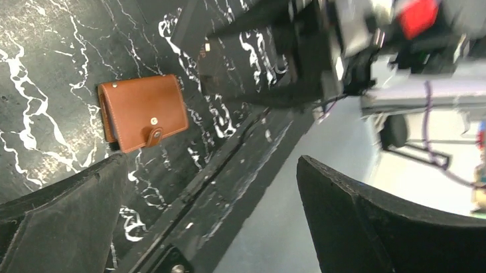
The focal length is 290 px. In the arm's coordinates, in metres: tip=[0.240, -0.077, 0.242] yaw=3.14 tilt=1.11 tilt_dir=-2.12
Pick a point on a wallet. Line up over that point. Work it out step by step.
Wallet: pixel (141, 101)
Where the gripper would land: (60, 142)
Error right in the picture ≈ 0.087 m
Error up in the picture ≈ 0.047 m
Picture right, in the arm's axes = (cos(yaw), sin(yaw)) = (cos(3.14), sin(3.14)) = (-1.000, 0.002)
Picture up, in the arm's axes = (-sin(yaw), cos(yaw)) = (-0.002, -1.000)
Move = error right × picture right + error up × picture up = 0.087 × (-1.000, 0.002) + 0.047 × (-0.002, -1.000) = (-0.087, -0.047) m
New position = tip + move = (0.240, -0.077) + (-0.087, -0.047) = (0.153, -0.124) m
Length of the move = √((-0.087)² + (-0.047)²) = 0.099 m
Already lined up (within 0.02 m)? 0.099 ≥ 0.02, so no
